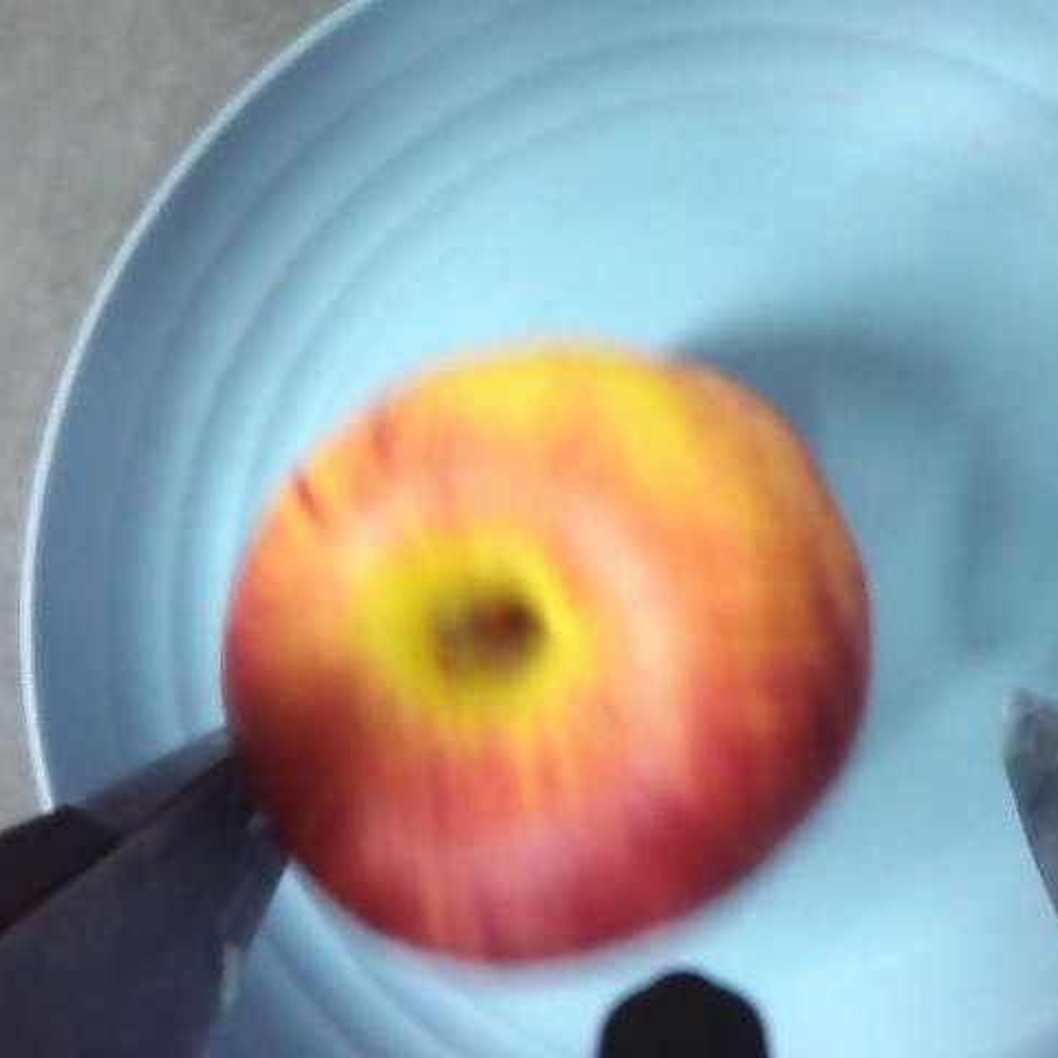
**Question:** Does a 15 centimetres opening suffice to grasp the apple across its width? (yes/no)
**Answer:** yes

**Question:** Say how far the apple at [543, 686] is from the plate at [1048, 333]. Roughly is fine. Write numbers in words.
**Answer:** ten centimetres

**Question:** The plate is how far from the camera? Roughly is fine. Write numbers in words.
**Answer:** fourteen centimetres

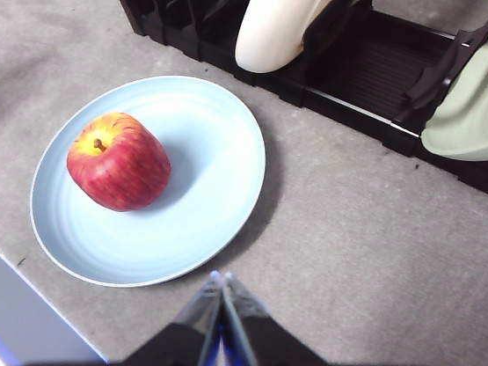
**Question:** Does a 10 centimetres opening suffice to grasp the plate across its width? (yes/no)
**Answer:** no

**Question:** Say how far the rack at [356, 79] is from the plate at [199, 194]. Roughly is fine. Write numbers in words.
**Answer:** seventeen centimetres

**Question:** The rack is how far from the camera? Roughly is fine. Write numbers in words.
**Answer:** thirty-five centimetres

